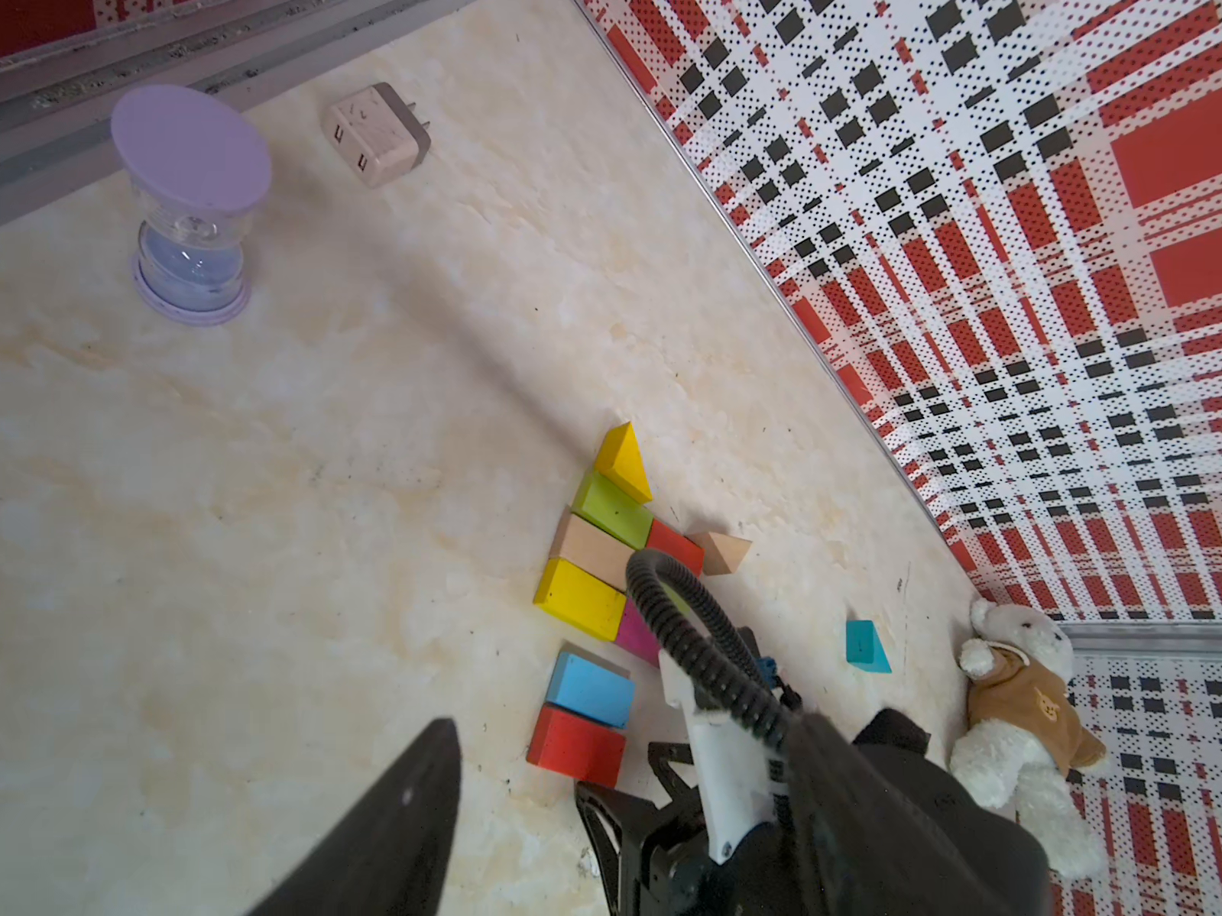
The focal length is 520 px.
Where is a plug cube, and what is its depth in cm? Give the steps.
Pixel: (380, 134)
Edge pixels: (342, 159), (410, 109)
Size in pixels = √((410 − 342)² + (159 − 109)²) = 84 px
Actual size ≈ 5.1 cm
Distance = focal length × actual size / size in pixels = 520 × 5.1 / 84 = 31.6 cm
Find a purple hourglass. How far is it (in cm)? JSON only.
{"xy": [189, 206], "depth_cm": 17.7}
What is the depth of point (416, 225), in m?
0.336
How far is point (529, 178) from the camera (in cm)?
40.7
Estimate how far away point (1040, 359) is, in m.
0.598
